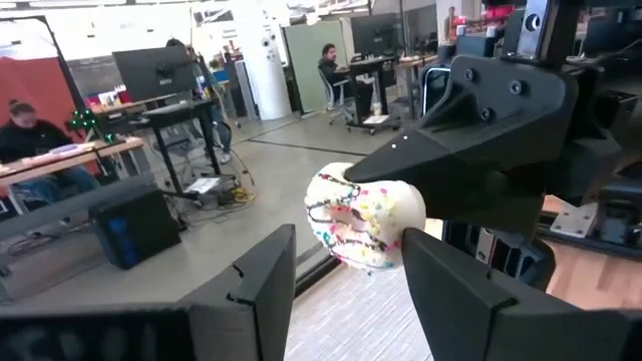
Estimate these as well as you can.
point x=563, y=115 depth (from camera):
0.11m
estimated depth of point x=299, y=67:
5.26m
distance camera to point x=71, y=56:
3.78m
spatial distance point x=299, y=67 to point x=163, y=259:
3.75m
